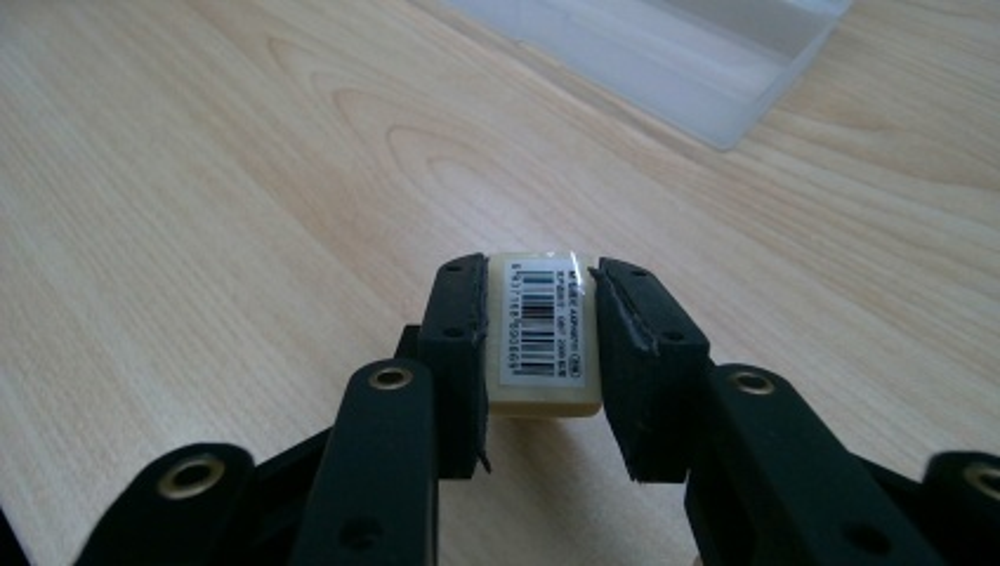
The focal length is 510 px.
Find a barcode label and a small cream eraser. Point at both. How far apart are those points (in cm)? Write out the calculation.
Barcode label: at (543, 281), depth: about 10.0 cm
Small cream eraser: at (543, 364), depth: about 9.2 cm
Offset in the image plane: about 1.5 cm
Depth offset = 10.0 - 9.2 = 0.8 cm
Total distance = sqrt(offset in the image plane^2 + depth offset^2) = sqrt(1.5^2 + 0.8^2) = 1.7 cm
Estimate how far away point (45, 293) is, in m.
0.142
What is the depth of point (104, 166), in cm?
16.8
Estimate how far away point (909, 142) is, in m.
0.180
